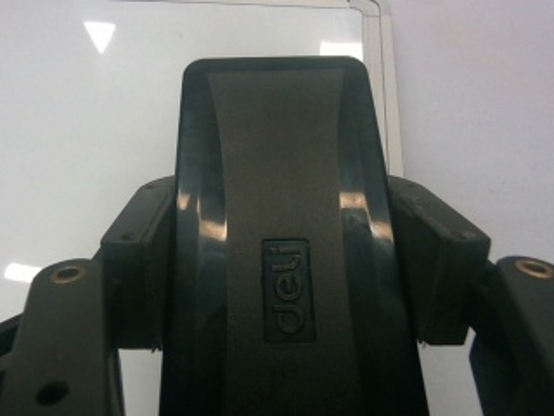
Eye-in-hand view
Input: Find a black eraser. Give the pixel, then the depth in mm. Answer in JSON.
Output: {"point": [277, 215], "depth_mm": 84}
